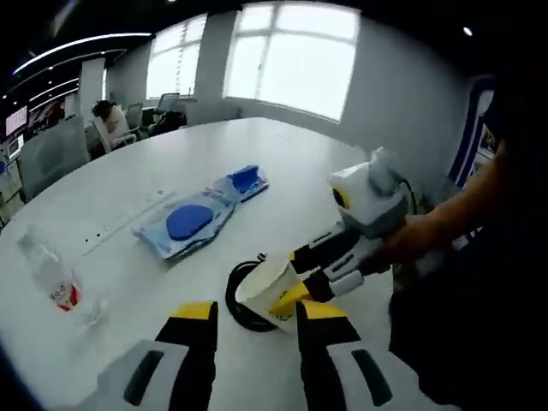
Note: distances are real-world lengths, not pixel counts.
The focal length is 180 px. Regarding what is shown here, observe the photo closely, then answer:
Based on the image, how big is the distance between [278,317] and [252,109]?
104.86 inches

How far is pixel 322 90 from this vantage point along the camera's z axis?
1.735 metres

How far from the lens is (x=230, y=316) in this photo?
0.233 metres

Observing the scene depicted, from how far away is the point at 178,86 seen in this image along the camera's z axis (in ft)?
8.541

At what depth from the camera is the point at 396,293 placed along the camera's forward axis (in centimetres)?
28.3

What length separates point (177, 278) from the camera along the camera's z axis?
0.859ft

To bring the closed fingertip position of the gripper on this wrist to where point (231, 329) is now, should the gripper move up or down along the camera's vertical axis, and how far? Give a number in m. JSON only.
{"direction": "down", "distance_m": 0.106}

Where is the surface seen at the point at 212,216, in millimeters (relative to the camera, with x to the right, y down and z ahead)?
(-110, -2, 373)

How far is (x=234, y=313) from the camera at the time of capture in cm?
23.3

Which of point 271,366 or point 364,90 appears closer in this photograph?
point 271,366

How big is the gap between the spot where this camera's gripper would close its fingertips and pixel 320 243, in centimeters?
12.8

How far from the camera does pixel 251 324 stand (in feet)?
0.737

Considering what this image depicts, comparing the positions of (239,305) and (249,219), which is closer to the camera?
(239,305)

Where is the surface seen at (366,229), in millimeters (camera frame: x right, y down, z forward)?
(101, 13, 162)

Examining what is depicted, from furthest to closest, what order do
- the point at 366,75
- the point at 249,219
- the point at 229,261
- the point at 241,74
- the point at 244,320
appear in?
the point at 241,74 → the point at 366,75 → the point at 249,219 → the point at 229,261 → the point at 244,320

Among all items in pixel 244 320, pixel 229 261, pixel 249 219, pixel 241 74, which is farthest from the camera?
pixel 241 74

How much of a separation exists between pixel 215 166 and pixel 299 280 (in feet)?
1.652

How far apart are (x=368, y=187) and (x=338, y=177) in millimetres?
38

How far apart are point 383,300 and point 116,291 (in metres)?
0.486

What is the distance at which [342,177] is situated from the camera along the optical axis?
0.565 feet

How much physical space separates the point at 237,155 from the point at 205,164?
0.514 ft

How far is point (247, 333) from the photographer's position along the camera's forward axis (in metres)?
0.216

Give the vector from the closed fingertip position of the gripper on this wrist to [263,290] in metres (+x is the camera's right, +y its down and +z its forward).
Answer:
(0.001, 0.026, 0.054)

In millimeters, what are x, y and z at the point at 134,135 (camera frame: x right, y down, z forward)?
(-1565, -971, 1598)

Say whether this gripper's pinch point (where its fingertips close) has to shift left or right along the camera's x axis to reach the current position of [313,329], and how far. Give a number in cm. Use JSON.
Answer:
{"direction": "right", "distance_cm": 2.7}

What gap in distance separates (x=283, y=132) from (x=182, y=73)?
3.024m

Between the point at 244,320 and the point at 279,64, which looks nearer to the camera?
the point at 244,320
